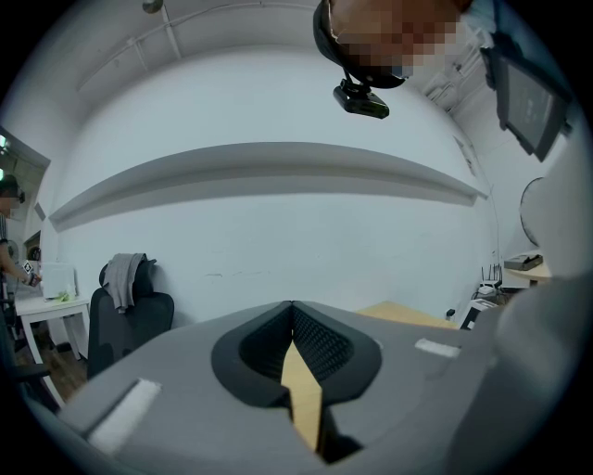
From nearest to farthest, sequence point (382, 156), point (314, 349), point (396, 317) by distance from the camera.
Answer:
point (314, 349)
point (396, 317)
point (382, 156)

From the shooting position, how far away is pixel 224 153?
20.48 inches

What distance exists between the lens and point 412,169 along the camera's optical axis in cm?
69.6

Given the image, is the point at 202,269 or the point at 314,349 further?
the point at 202,269

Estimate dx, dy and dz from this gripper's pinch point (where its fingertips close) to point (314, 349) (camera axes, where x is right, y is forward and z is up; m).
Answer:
(0.005, -0.032, -0.021)

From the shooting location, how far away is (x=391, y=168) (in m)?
0.713

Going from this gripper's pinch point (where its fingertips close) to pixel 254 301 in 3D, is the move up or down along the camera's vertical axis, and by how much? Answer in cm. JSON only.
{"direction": "down", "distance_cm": 22.5}

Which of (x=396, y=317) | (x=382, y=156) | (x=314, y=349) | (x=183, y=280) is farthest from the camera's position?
(x=382, y=156)

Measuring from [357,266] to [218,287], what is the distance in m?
0.653

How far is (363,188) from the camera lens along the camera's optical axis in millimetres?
725

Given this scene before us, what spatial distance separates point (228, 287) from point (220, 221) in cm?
29.5

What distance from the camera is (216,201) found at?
59.9cm

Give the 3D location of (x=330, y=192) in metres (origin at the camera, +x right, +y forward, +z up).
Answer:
(0.181, 0.688, 0.231)

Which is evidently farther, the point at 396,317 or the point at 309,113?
the point at 309,113

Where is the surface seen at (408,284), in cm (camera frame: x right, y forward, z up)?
(67.8, 68.0, -28.3)

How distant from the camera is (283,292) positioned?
580mm

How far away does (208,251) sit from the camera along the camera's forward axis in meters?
0.560

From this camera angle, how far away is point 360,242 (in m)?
0.670

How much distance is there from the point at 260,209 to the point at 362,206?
0.532 m

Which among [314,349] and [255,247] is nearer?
[314,349]

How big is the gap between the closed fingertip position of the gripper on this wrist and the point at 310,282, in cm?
52.0

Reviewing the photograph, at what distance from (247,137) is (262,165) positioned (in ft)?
0.590

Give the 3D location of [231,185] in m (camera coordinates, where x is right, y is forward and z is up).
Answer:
(-0.311, 0.622, 0.255)

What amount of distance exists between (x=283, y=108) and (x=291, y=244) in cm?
66.8

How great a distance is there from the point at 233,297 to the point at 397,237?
0.922m

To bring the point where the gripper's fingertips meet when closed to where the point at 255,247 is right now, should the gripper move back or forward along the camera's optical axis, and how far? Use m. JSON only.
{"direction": "forward", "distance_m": 0.484}

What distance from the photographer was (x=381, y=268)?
66.6 cm
